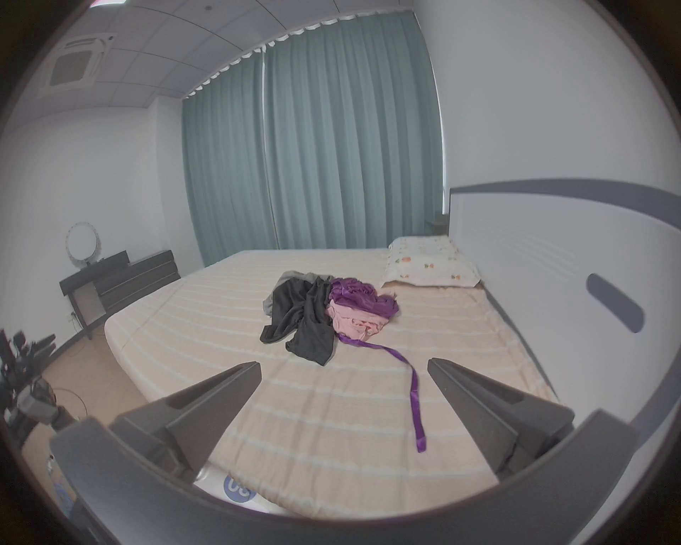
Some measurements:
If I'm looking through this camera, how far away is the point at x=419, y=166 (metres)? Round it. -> 1.39 m.
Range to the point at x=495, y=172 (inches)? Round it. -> 21 in.
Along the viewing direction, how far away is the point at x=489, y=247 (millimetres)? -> 621 mm.
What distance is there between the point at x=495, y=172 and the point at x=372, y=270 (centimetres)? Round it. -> 75 cm.
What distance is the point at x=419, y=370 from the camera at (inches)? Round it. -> 15 in.
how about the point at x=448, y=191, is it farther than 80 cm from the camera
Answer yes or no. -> Yes.
